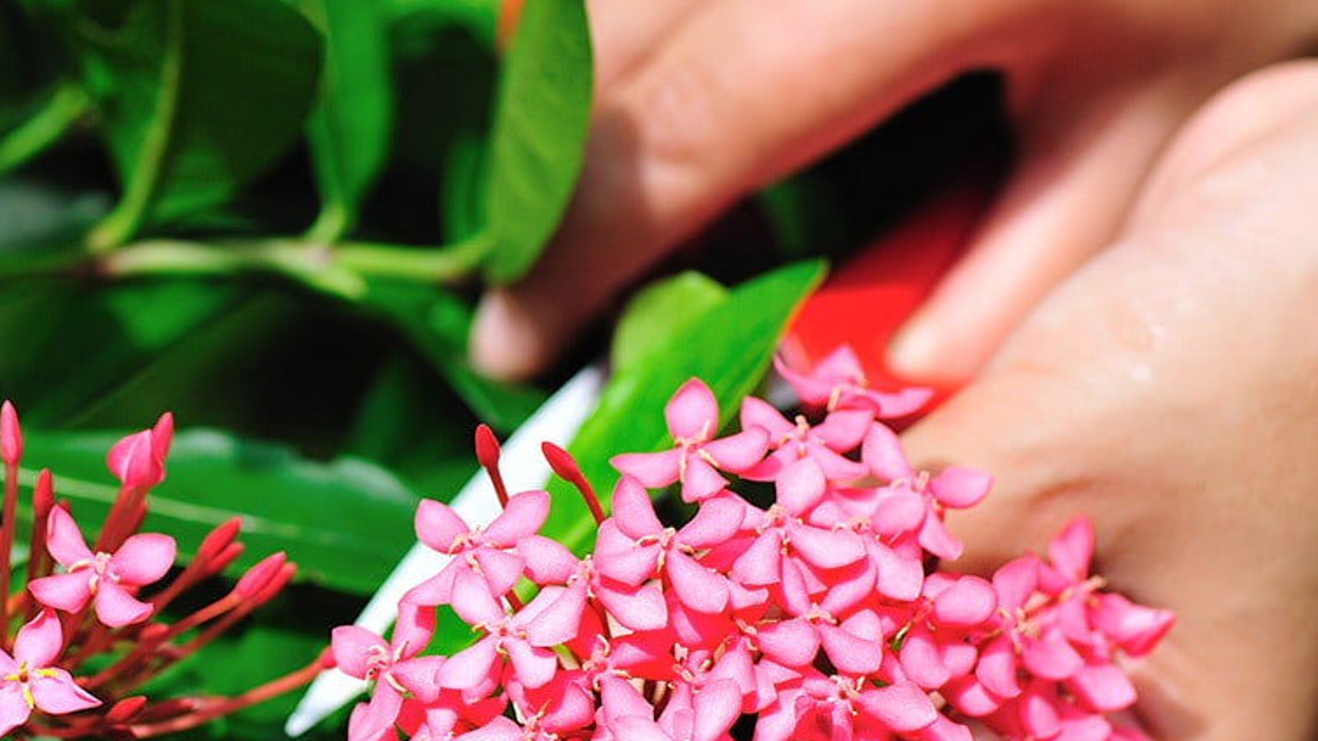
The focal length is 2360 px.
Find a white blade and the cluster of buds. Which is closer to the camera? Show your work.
White blade: at (472, 512), depth ≈ 32.8 cm
Cluster of buds: at (63, 630), depth ≈ 28.3 cm
Depths: 28.3 < 32.8
Closer to the camera: cluster of buds
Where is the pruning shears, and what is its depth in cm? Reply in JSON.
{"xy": [806, 341], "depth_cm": 34.2}
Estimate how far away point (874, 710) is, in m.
0.27
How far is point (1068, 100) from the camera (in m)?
0.35
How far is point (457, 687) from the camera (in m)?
0.27
